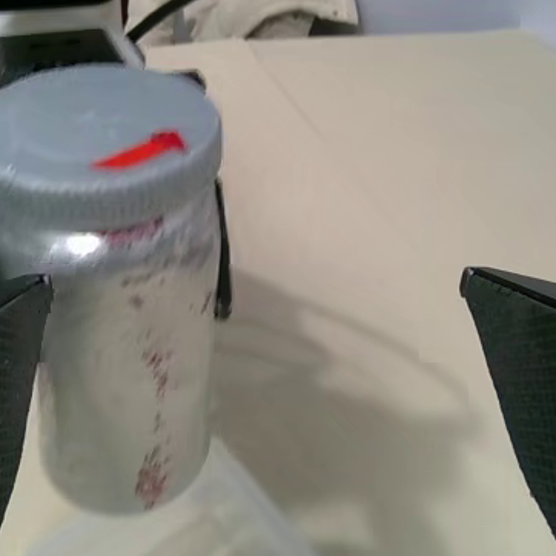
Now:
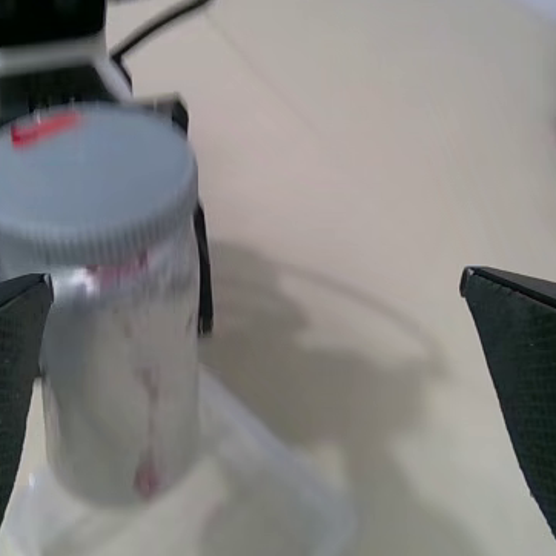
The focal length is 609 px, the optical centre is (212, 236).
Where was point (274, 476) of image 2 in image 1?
[272, 545]
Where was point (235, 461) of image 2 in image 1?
[228, 521]
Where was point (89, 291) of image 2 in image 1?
moved
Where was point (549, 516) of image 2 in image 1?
on the gripper
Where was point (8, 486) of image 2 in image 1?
on the gripper
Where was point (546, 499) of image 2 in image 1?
on the gripper
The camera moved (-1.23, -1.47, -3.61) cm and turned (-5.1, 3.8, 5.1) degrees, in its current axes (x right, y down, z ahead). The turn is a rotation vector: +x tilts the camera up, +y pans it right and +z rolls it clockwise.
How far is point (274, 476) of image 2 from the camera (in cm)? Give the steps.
Match in image 1: (272, 545)
Lens distortion: small
With the camera's turn undone = (272, 545) rotated by (5.1, -3.8, -5.1) degrees = (254, 474)
Parallax in x = 254 - 274 = -20 px
Pixels from centre = 254 - 212 = 42 px
Depth = (focal length * move right - pixels from centre * move ahead) / parallax = (609 * (-1.23) - 42 * (-3.61)) / (-20) = (-749.07 - (-151.62)) / (-20) = -597.45 / (-20) = 29.9 cm
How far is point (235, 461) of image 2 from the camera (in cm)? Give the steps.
Match in image 1: (228, 521)
Lens distortion: small
With the camera's turn undone = (228, 521) rotated by (5.1, -3.8, -5.1) degrees = (210, 457)
Parallax in x = 210 - 235 = -25 px
Pixels from centre = 210 - 212 = -2 px
Depth = (focal length * move right - pixels from centre * move ahead) / parallax = (609 * (-1.23) - (-2) * (-3.61)) / (-25) = (-749.07 - 7.22) / (-25) = -756.29 / (-25) = 30.3 cm
